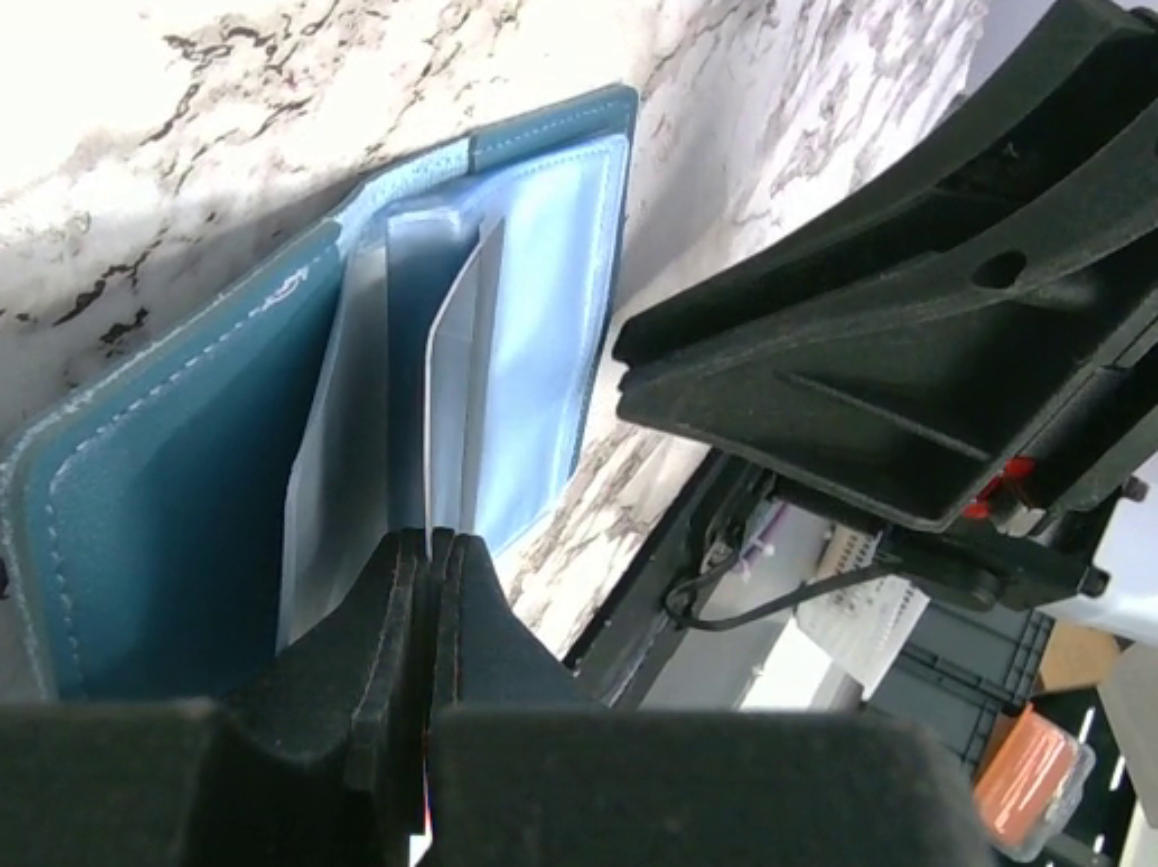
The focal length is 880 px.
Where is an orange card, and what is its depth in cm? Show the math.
Pixel: (1031, 776)
Endpoints: (990, 761), (1071, 813)
Span in the image = √((1071 - 990)² + (813 - 761)²) = 96 px
Real span ≈ 23.4 cm
Distance = focal length × real span / span in the image = 880 × 23.4 / 96 = 214.5 cm
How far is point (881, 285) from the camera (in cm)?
17.7
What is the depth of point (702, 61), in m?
0.22
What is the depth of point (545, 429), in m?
0.20
